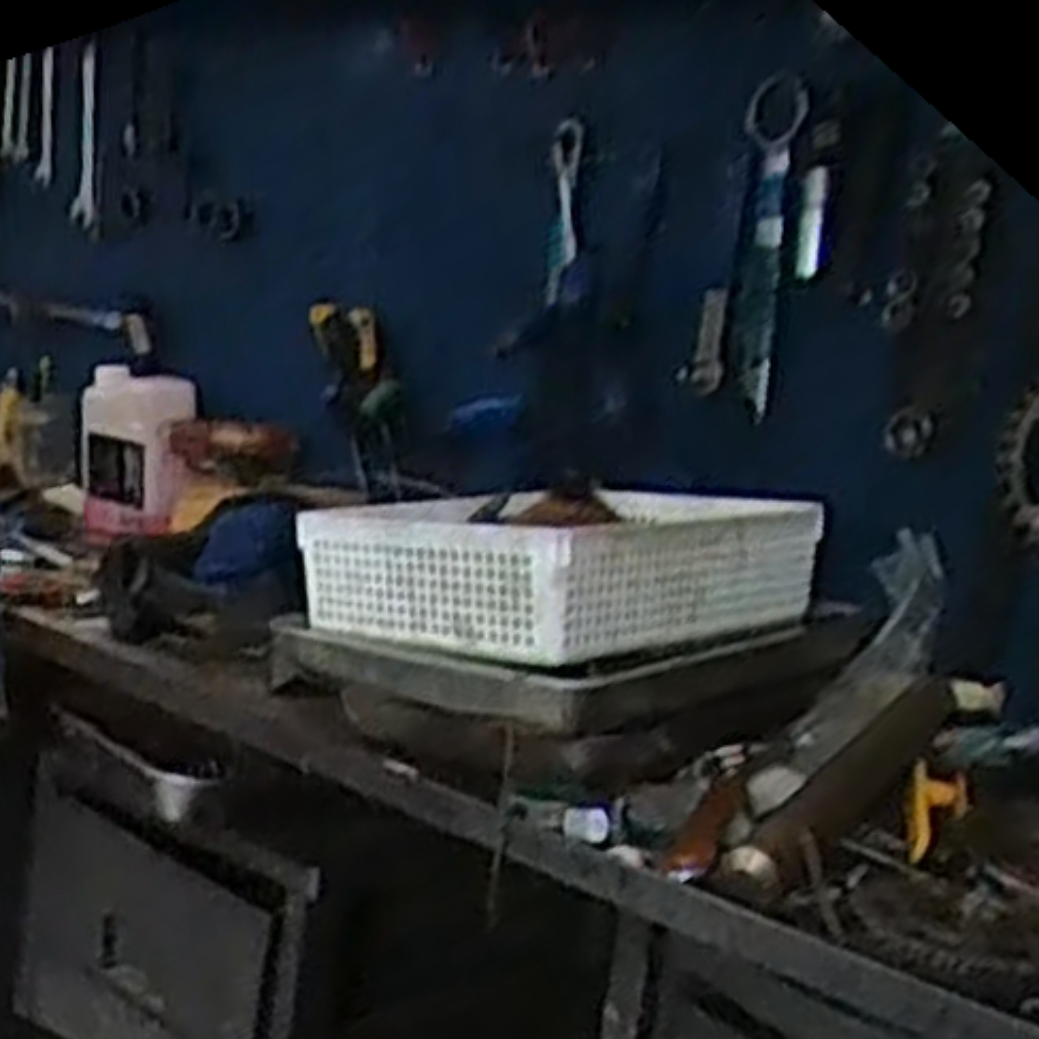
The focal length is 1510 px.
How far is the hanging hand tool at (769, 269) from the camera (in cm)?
124.8
